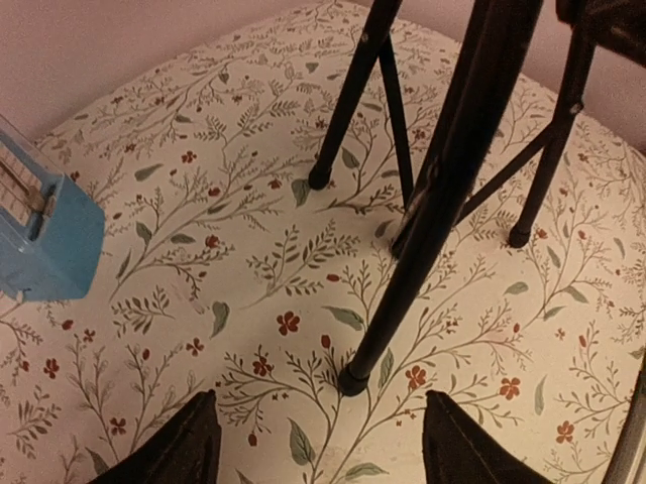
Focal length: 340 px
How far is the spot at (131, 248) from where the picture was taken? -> That's 26.5cm.
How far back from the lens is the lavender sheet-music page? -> I'd need a view that shows the lavender sheet-music page, and this one doesn't.
